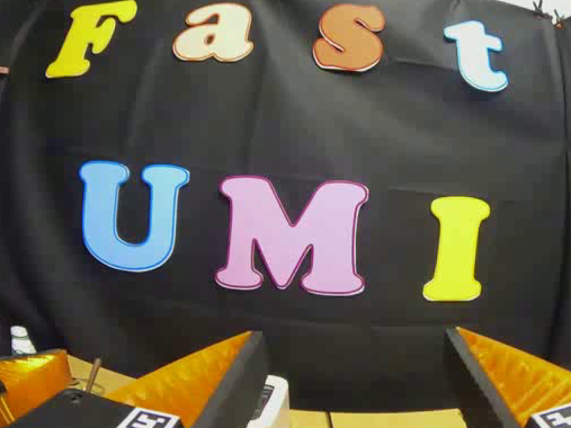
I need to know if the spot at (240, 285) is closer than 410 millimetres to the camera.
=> No.
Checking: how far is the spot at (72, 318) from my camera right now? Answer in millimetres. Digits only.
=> 883
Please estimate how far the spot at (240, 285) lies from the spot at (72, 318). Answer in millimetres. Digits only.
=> 536
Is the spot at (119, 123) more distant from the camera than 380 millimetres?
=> Yes.
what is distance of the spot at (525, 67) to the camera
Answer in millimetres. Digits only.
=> 895
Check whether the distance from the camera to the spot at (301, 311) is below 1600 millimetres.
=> Yes.
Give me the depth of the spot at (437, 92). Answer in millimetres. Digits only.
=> 908
